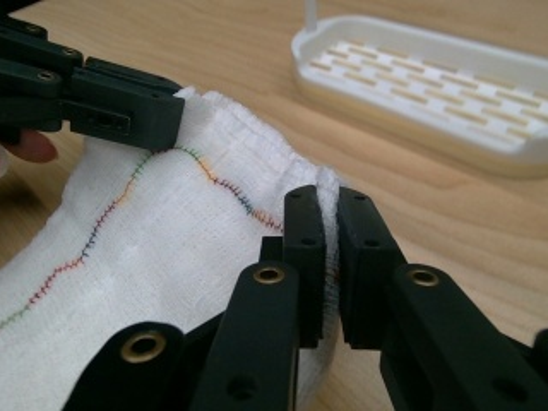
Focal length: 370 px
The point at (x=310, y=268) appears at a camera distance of 76 mm.
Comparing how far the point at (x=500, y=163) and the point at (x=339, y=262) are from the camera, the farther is the point at (x=500, y=163).
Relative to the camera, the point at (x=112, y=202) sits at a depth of 164 mm.
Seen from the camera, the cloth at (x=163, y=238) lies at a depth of 139 mm.
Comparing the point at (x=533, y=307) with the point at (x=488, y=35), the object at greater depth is the point at (x=488, y=35).
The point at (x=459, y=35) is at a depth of 256 mm.
